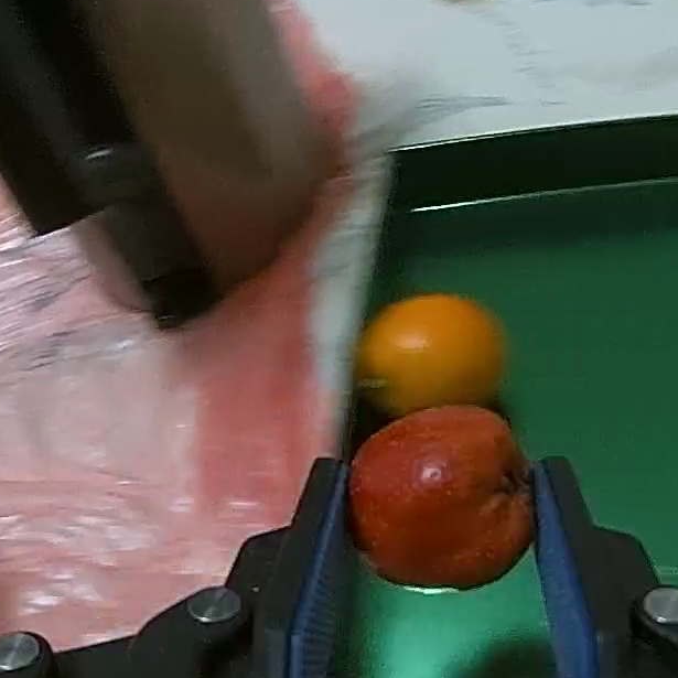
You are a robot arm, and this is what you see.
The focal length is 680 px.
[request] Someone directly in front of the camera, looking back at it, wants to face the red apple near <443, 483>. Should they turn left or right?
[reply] left
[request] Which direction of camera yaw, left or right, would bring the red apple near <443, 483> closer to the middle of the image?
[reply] right
